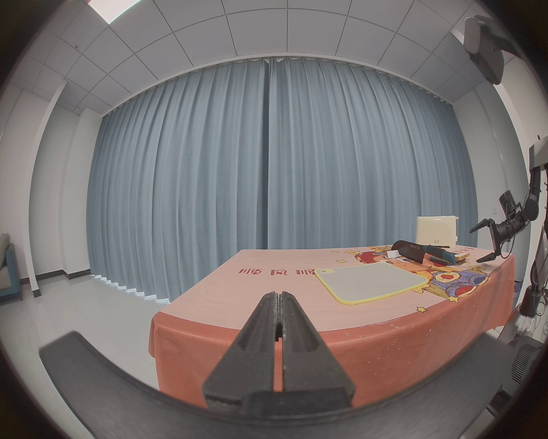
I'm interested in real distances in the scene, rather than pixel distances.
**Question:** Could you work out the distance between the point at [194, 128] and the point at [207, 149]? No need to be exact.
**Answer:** ~1 foot

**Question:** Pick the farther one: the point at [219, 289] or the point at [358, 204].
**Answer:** the point at [358, 204]

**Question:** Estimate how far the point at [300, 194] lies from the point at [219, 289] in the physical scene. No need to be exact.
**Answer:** ~3 feet

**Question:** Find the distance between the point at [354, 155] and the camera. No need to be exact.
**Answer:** ~4 feet

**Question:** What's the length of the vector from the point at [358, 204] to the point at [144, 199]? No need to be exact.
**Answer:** ~7 feet

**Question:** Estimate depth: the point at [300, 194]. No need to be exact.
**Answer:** ~4 feet

